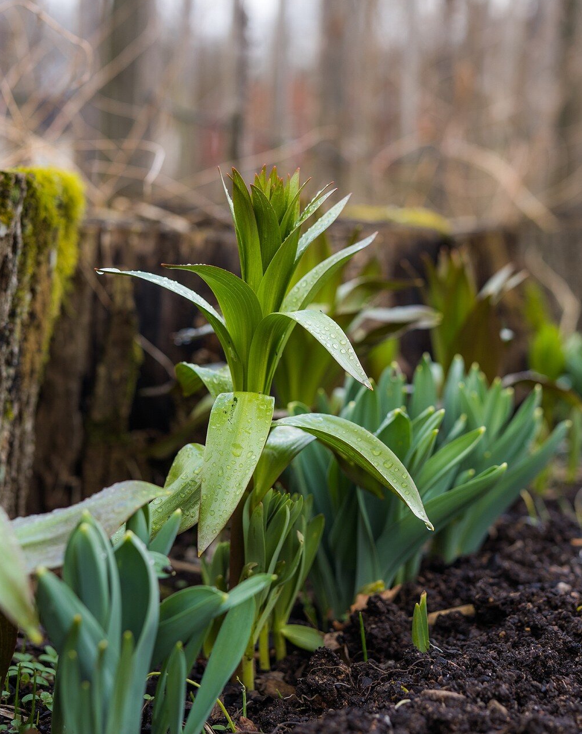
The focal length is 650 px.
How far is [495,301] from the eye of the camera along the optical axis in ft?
7.49

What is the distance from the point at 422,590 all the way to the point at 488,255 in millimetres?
2424

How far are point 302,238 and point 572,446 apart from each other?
2113 mm

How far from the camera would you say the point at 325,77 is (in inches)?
210

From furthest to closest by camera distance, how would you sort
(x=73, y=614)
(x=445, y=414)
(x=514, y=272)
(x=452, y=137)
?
(x=452, y=137)
(x=514, y=272)
(x=445, y=414)
(x=73, y=614)

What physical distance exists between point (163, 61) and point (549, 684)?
483 centimetres

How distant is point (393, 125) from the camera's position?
21.7 ft

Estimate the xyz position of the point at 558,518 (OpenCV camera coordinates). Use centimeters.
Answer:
(88, 50, 215)

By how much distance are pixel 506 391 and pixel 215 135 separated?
4.58 metres

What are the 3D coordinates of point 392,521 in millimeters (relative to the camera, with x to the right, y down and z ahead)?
(223, 339, 1426)

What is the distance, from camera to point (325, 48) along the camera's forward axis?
5330 mm

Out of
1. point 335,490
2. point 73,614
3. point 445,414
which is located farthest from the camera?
point 445,414

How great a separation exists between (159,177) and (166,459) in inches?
60.5

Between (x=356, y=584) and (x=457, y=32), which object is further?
(x=457, y=32)

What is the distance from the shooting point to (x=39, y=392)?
77.6 inches

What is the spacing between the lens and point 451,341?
238 cm

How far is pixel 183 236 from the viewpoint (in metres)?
2.31

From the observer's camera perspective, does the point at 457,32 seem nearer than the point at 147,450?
No

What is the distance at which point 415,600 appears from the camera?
1.50m

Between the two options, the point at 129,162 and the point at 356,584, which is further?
the point at 129,162

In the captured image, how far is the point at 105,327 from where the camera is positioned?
213 centimetres

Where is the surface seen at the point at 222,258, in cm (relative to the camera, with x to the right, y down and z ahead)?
(-26, -41, 243)

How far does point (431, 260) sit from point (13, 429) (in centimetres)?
213
